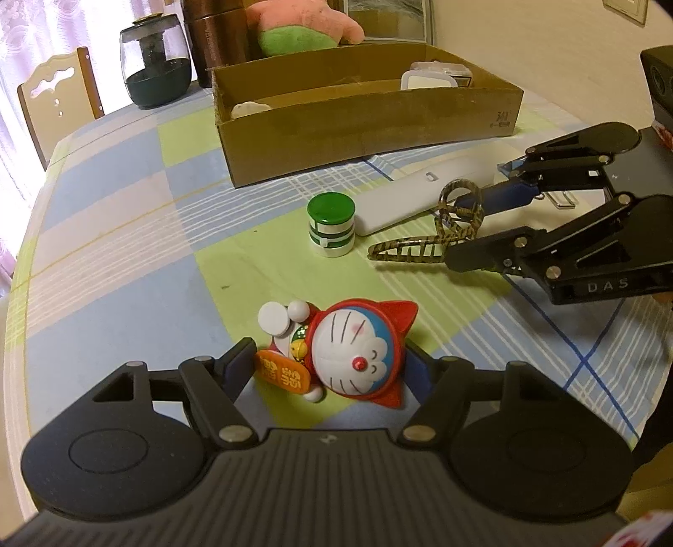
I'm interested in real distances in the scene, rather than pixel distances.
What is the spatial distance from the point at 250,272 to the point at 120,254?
11.9 centimetres

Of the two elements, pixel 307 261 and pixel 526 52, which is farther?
pixel 526 52

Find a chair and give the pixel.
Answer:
[54, 96]

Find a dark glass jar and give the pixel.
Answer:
[155, 63]

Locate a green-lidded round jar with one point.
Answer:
(331, 225)

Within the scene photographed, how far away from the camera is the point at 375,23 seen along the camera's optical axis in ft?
1.763

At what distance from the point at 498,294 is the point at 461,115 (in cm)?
19.6

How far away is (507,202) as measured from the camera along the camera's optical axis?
0.170 metres

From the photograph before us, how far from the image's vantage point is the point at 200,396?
0.242 ft

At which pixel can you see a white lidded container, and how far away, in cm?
(427, 80), 28.9 cm

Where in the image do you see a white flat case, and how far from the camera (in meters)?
(404, 197), 0.229 meters

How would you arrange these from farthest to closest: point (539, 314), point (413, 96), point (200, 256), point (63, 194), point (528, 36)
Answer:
1. point (528, 36)
2. point (63, 194)
3. point (413, 96)
4. point (200, 256)
5. point (539, 314)

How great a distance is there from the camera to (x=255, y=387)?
15.3 centimetres

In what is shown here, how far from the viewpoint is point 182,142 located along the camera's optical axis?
0.332 m

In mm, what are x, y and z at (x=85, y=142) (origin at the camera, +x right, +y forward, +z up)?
(-405, 378, 208)

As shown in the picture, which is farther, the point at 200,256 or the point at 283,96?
the point at 283,96

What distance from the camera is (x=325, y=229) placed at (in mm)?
192

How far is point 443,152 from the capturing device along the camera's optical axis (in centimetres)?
28.8

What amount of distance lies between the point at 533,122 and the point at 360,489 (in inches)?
19.66

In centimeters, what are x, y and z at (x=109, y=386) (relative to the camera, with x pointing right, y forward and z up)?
(-6.4, 7.1, -3.5)

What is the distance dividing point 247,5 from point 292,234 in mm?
554

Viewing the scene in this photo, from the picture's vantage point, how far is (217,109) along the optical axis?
233mm

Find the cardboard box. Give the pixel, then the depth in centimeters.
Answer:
(370, 126), 25.6 centimeters
